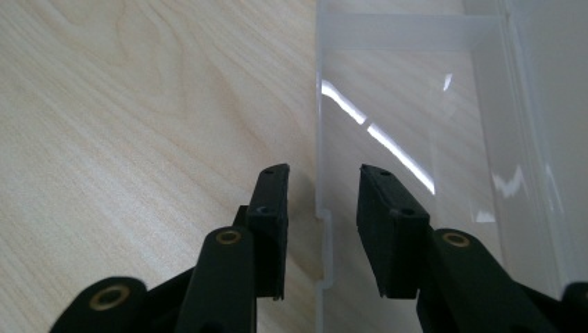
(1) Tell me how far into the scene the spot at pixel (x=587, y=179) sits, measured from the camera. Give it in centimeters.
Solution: 10.9 centimeters.
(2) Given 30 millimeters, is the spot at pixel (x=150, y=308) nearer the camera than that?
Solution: No.
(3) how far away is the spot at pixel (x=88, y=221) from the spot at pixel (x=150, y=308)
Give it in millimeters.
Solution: 75 millimeters.
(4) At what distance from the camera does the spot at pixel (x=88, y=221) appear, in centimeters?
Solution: 11.4 centimeters.
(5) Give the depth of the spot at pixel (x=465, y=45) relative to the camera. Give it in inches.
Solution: 5.1 inches.
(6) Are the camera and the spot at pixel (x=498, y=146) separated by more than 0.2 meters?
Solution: No.
